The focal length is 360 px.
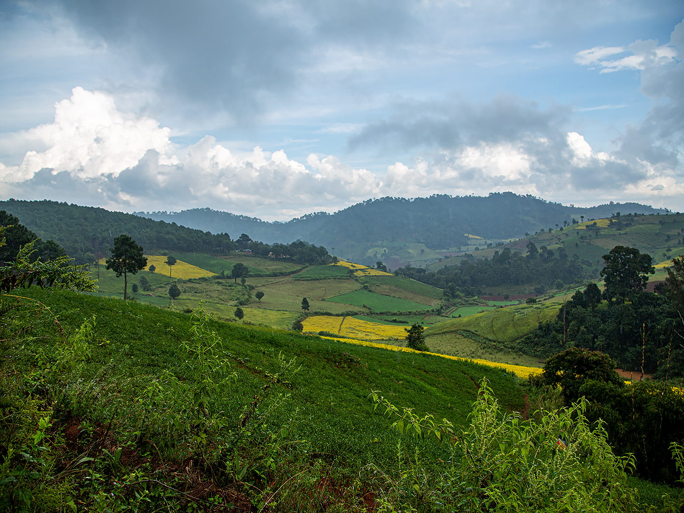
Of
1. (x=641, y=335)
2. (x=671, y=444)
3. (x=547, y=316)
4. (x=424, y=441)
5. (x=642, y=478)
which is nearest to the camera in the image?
(x=671, y=444)

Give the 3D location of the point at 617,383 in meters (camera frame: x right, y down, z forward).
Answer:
(17.06, 7.93, 22.12)

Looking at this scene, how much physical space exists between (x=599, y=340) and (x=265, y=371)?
205 feet

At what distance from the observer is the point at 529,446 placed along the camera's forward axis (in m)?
3.58

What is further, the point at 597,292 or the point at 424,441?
the point at 597,292

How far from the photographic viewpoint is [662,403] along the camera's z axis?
1558 centimetres

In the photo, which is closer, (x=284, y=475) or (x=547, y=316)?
(x=284, y=475)

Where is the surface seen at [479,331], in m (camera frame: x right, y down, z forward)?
(26.58, 14.54, 69.09)

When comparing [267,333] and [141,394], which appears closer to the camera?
[141,394]

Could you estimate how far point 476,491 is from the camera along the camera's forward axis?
358 cm

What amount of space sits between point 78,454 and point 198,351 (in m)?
1.79

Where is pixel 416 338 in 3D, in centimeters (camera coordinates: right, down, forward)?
(758, 840, 3620)

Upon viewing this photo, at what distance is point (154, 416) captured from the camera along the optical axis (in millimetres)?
4987

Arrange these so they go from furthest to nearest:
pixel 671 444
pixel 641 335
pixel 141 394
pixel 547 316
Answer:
pixel 547 316
pixel 641 335
pixel 141 394
pixel 671 444

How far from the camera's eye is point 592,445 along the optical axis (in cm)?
370

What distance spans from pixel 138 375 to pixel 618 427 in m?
20.5

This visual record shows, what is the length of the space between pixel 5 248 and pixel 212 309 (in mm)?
32938

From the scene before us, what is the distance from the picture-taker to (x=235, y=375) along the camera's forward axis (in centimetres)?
474

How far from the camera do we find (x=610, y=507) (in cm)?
362

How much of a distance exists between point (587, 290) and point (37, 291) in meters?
82.4

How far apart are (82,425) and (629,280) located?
84579 millimetres

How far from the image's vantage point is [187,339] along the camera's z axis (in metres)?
16.1

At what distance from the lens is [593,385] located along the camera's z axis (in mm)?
20510
